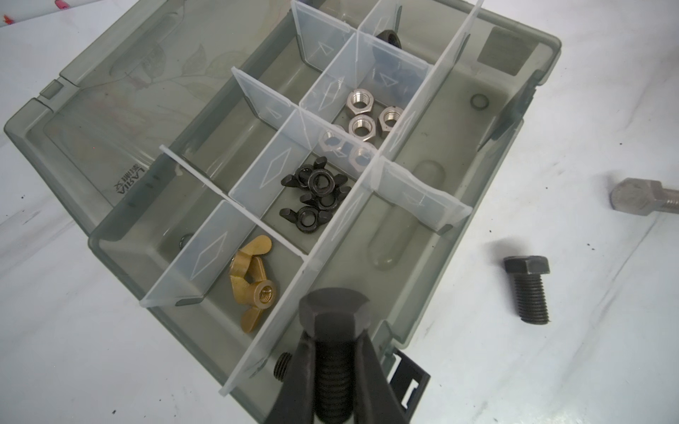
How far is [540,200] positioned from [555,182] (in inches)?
0.80

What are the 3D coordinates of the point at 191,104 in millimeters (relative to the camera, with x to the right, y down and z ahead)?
(-145, -95, 238)

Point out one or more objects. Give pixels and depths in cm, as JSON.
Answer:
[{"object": "black bolt", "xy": [333, 312], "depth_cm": 8.0}]

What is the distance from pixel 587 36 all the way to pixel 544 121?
0.348 ft

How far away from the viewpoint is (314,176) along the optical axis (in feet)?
0.60

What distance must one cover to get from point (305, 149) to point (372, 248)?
0.306ft

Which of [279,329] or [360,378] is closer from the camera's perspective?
[360,378]

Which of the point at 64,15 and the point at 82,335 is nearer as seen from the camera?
the point at 82,335

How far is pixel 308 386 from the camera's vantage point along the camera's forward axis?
63 millimetres

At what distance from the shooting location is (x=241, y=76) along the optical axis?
0.18m

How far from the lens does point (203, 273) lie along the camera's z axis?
0.550 ft

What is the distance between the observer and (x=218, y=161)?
213 millimetres

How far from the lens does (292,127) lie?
0.17m

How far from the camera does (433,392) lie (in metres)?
0.16

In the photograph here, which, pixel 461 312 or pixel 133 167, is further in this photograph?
pixel 133 167

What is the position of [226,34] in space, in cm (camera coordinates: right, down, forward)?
(-12.0, -17.5, 26.0)

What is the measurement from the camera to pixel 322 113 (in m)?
0.19

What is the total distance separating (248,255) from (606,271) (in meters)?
0.26
